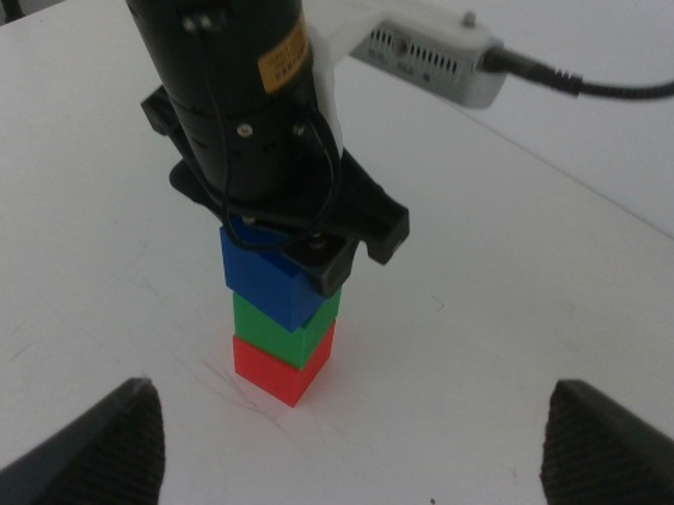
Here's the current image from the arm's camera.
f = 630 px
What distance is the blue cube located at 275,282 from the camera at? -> Looks like 33.0 centimetres.
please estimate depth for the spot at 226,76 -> 20.8 centimetres from the camera.
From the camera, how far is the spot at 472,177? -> 60.2 centimetres from the camera.
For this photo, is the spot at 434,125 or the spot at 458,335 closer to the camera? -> the spot at 458,335
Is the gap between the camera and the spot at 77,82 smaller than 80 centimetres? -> Yes
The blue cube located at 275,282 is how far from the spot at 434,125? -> 36.5 centimetres
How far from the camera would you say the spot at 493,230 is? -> Somewhere near 56.4 centimetres.
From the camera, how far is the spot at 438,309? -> Approximately 50.7 centimetres.
